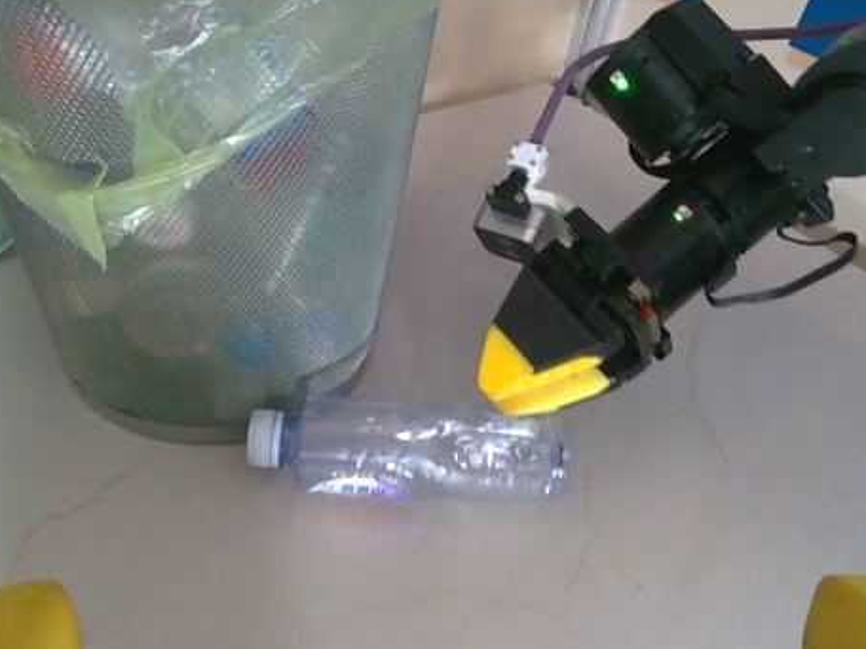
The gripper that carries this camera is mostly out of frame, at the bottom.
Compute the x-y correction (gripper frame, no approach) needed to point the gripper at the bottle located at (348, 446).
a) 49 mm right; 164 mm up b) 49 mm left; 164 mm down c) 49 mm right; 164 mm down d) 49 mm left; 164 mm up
b

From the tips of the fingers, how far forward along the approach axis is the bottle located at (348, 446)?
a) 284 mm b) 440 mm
a

